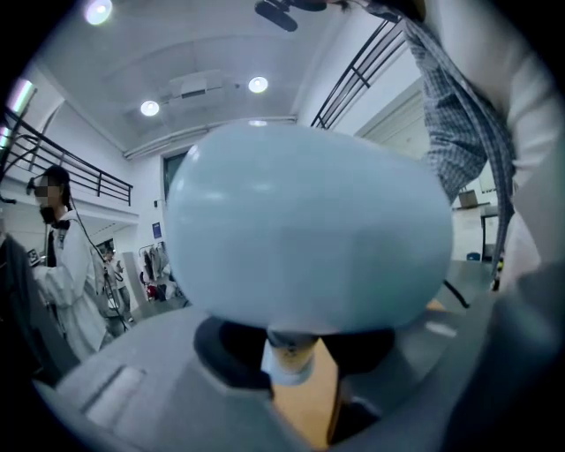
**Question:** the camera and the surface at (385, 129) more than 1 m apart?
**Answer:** Yes.

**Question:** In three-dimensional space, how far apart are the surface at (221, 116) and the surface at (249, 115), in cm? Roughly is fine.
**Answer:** About 82 cm.

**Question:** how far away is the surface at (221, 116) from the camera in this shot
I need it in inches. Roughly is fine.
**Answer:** About 115 in.

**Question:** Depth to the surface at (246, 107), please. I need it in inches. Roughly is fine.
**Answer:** About 115 in.

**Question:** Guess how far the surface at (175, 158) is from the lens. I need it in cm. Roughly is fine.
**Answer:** About 326 cm.

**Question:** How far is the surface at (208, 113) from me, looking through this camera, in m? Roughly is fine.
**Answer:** About 2.79 m.

